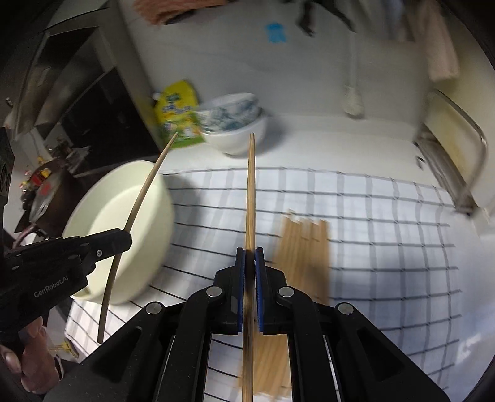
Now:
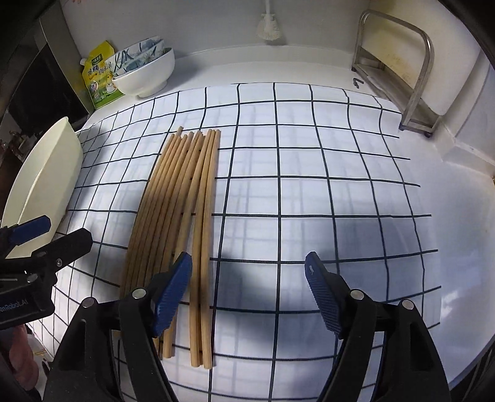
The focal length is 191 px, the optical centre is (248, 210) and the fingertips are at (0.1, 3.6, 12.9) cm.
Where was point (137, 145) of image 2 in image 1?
[243, 218]
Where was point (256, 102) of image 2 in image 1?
[354, 195]
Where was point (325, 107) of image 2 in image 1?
[404, 204]
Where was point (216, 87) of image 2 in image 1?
[321, 173]
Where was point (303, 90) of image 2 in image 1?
[388, 186]
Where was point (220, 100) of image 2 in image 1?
[323, 188]
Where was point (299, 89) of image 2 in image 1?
[385, 185]
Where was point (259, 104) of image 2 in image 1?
[357, 197]
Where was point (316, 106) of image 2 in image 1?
[398, 203]
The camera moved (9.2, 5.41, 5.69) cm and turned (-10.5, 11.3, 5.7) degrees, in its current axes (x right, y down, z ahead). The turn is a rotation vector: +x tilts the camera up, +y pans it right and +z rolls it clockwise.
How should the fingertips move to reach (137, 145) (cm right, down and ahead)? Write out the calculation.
Match in image 1: (243, 218)
Lens distortion: too large to triangulate
Depth: about 22.2 cm
Right of the camera: about -15.6 cm
Down from the camera: about -9.1 cm
From the fingertips = (right, down, depth) - fingertips = (-15.6, -9.1, 22.2) - (0.1, 3.6, 12.9) = (-15.7, -12.7, 9.3) cm
Is that point where the fingertips would close? no
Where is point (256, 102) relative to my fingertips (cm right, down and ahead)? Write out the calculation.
Match in image 1: (354, 195)
Lens distortion: too large to triangulate
Depth: about 21.7 cm
Right of the camera: about 1.1 cm
Down from the camera: about -14.0 cm
From the fingertips = (right, down, depth) - fingertips = (1.1, -14.0, 21.7) - (0.1, 3.6, 12.9) = (1.0, -17.6, 8.8) cm
Is that point where the fingertips would close? no
